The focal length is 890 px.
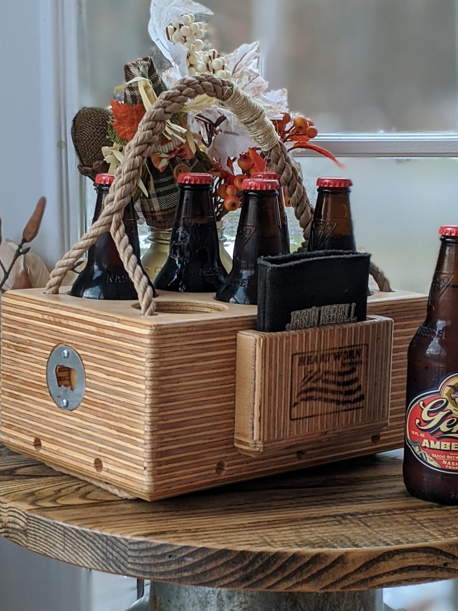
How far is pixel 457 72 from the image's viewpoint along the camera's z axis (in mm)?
1625

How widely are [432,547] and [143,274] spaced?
1.23 ft

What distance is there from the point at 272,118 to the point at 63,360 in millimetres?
473

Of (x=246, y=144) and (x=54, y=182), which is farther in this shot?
(x=54, y=182)

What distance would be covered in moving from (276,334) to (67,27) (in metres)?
0.91

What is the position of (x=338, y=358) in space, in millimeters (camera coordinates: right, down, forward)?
(115, 56, 924)

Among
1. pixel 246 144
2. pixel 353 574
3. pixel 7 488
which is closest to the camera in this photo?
pixel 353 574

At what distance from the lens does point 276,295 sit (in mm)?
866

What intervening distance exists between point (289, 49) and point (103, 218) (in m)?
0.83

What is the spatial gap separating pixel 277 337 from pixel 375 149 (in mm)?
867

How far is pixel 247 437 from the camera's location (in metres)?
0.88

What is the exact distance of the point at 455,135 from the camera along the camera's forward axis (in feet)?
5.37

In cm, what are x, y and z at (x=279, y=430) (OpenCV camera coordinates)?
(5, 13, 88)

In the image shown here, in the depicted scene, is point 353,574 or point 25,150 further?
point 25,150

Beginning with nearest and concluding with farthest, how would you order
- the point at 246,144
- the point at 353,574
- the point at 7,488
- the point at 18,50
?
the point at 353,574
the point at 7,488
the point at 246,144
the point at 18,50

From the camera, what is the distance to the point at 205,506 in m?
0.87

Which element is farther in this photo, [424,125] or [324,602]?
[424,125]

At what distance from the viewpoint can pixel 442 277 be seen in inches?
34.1

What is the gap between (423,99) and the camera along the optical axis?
1.63 meters

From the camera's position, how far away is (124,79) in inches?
59.2

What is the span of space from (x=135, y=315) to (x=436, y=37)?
101 cm

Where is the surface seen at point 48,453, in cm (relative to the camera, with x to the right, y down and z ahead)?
(-20, 16, 97)

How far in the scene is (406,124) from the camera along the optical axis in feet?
5.38
